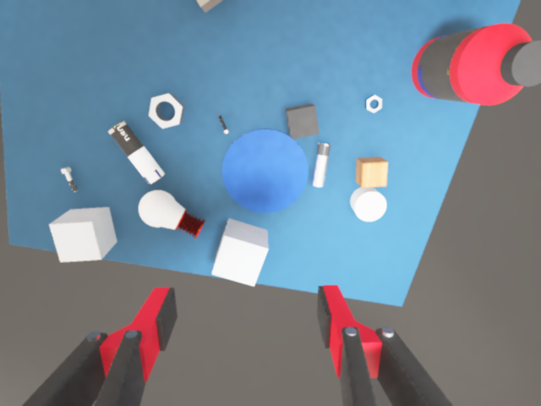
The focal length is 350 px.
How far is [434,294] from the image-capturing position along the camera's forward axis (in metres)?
1.405

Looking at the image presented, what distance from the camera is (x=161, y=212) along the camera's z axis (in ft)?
1.246

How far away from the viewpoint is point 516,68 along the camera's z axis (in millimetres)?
246

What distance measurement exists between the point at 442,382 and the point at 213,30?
1764 mm

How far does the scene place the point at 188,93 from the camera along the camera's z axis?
376 millimetres

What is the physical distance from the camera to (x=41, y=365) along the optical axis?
1483 mm

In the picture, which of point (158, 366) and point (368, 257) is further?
point (158, 366)

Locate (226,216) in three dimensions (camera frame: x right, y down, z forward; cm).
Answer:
(-5.4, 1.6, 42.5)

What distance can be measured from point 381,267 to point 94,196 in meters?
0.367

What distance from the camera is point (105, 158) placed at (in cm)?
39.8

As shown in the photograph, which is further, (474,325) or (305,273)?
(474,325)

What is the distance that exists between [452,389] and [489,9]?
5.633 ft

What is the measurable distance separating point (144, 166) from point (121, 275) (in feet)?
3.617

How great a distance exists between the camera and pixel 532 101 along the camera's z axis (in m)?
1.153

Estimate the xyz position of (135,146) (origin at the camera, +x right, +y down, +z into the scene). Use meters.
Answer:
(-0.145, -0.060, 0.376)

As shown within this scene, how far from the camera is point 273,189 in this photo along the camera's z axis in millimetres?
411

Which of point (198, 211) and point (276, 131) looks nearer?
point (276, 131)

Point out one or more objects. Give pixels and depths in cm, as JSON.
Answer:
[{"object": "battery", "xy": [321, 164], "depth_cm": 39.1}, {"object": "cube", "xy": [303, 121], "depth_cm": 36.0}, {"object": "nut", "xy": [157, 113], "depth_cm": 37.1}, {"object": "bolt", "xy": [223, 124], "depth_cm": 38.3}, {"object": "block", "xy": [241, 252], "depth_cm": 38.6}, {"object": "coaster", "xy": [265, 170], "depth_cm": 40.3}]
